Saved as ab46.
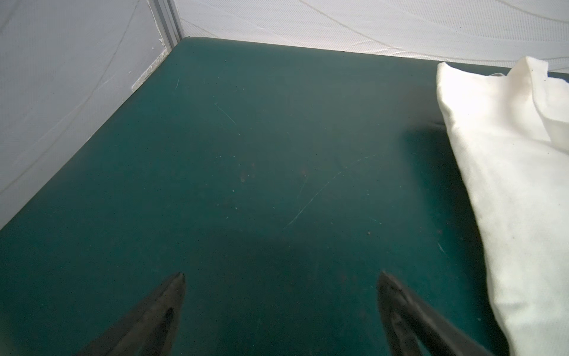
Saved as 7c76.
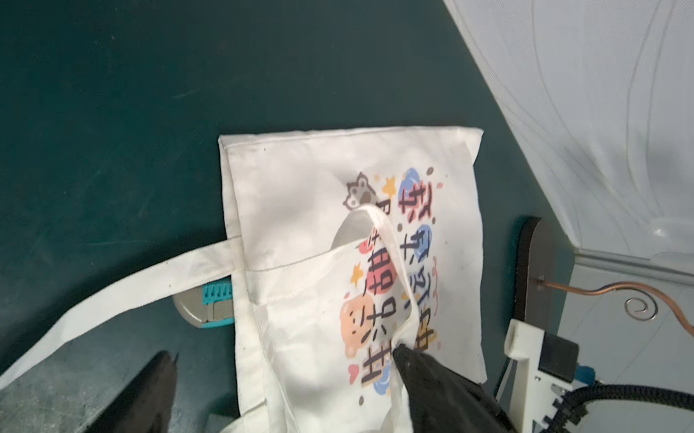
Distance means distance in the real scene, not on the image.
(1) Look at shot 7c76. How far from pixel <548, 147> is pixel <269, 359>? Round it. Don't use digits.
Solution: twenty-one inches
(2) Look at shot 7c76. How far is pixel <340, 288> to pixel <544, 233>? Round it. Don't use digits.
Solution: twenty inches
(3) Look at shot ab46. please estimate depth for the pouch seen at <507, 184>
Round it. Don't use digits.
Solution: six inches
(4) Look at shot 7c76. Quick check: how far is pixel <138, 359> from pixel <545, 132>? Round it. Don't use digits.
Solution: twenty-four inches
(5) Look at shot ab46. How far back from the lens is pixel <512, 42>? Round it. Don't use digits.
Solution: twelve inches
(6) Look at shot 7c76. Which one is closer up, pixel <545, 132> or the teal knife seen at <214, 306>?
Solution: the teal knife seen at <214, 306>
